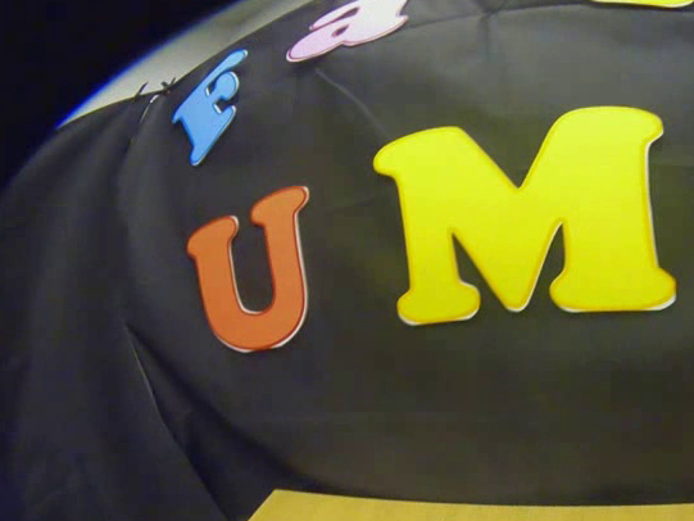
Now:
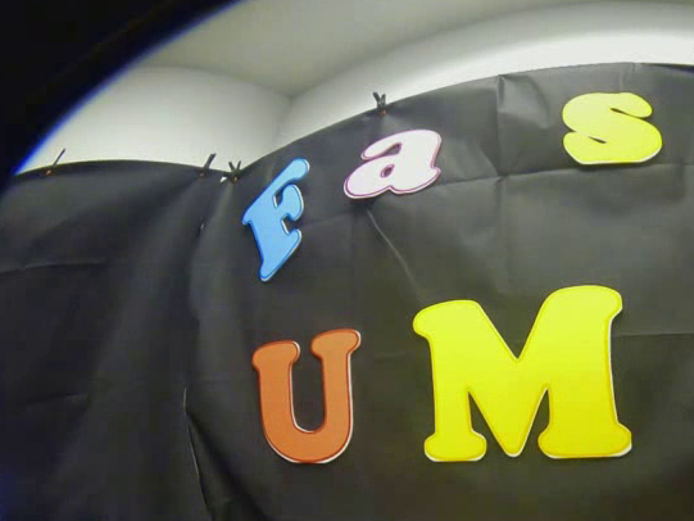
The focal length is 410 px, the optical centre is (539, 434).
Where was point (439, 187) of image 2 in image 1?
[406, 31]
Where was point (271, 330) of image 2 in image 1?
[205, 212]
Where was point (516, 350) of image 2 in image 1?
[517, 179]
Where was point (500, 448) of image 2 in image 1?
[499, 301]
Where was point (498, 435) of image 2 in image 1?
[495, 285]
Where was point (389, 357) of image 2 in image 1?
[345, 207]
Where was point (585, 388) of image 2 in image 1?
[614, 223]
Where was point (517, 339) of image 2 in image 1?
[518, 166]
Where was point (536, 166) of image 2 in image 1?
[534, 2]
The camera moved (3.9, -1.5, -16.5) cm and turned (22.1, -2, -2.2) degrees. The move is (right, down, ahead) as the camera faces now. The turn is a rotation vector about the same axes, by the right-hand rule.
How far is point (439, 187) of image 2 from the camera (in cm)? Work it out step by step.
Same point in image 1: (406, 31)
Lens distortion: too large to triangulate
Estimated depth ~ 69.6 cm
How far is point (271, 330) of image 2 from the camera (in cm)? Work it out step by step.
Same point in image 1: (205, 212)
Lens distortion: too large to triangulate
Estimated depth ~ 78.4 cm
